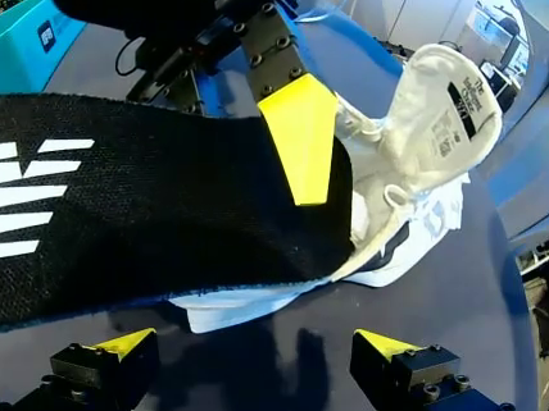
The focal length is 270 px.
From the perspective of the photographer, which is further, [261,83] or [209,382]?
[209,382]

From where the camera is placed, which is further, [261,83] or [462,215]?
[462,215]

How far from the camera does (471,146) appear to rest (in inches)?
4.15

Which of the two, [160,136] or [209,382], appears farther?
[209,382]

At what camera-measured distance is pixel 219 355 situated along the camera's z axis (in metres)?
0.171

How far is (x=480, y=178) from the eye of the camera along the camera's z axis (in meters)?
0.320

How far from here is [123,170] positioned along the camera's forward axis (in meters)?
0.054

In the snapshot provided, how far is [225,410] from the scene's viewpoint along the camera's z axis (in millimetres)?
151

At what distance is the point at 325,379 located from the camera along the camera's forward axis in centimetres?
17.2

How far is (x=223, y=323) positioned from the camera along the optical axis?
0.174m

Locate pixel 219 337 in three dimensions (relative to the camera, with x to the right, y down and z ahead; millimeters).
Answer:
(-39, 96, 178)

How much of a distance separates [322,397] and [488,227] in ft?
0.972

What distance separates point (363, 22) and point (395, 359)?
2.633 metres

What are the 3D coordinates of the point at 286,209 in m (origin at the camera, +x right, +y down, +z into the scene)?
(0.004, 0.001, 0.092)

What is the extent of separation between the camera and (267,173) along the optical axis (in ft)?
0.294

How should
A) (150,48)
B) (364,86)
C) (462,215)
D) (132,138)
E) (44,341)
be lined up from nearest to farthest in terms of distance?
(132,138) → (150,48) → (44,341) → (462,215) → (364,86)

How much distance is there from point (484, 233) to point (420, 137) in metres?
0.237

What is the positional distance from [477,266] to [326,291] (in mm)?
199

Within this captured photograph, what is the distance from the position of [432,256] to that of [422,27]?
9.100 feet

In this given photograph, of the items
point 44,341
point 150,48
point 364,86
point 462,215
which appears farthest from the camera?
point 364,86

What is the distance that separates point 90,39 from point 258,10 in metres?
0.539

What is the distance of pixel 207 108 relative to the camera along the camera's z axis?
0.384 ft

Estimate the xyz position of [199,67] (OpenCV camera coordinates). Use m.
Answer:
(-0.036, -0.069, 0.118)
